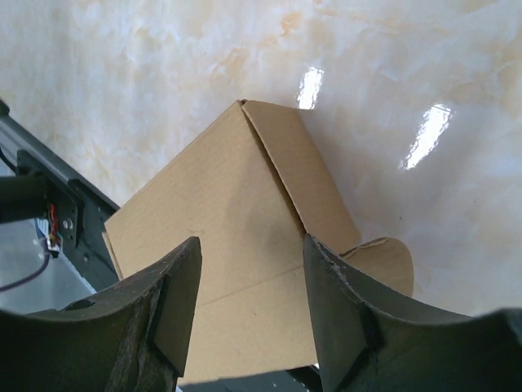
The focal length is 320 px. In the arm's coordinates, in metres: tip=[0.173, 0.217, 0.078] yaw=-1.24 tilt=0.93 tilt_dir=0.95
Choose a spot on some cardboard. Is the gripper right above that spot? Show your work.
Cardboard: at (250, 185)
Where the gripper would land: (274, 234)
Gap right in the picture ≈ -0.015 m
Gap up in the picture ≈ 0.024 m
Picture right, in the arm's axes = (cos(yaw), sin(yaw)) = (cos(-1.24), sin(-1.24)) = (0.325, -0.946)
Picture up, in the arm's axes = (-sin(yaw), cos(yaw)) = (0.946, 0.325)
Move = gap right × picture right + gap up × picture up = -0.015 × (0.325, -0.946) + 0.024 × (0.946, 0.325) = (0.018, 0.022) m
New position = tip + move = (0.173, 0.217) + (0.018, 0.022) = (0.191, 0.239) m
Distance to move = √(0.018² + 0.022²) = 0.028 m
Lined up (within 0.02 m)? 0.028 ≥ 0.02, so no
